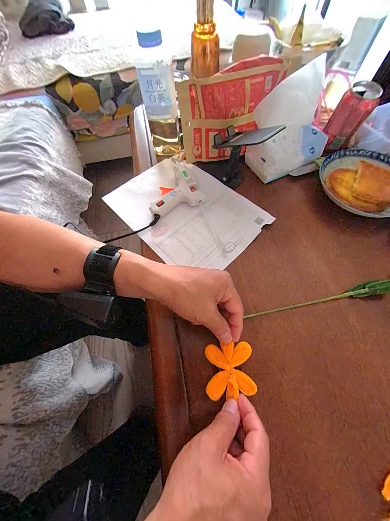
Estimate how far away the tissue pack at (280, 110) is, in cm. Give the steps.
Edge pixels: (325, 53), (264, 183)
Actual span ≈ 28.0 cm
Span in pixels = √((325 - 264)² + (183 - 53)²) = 144 px
Focal length ≈ 200 px
Distance from the camera = focal length · actual span / span in pixels = 200 · 28.0 / 144 = 38.9 cm
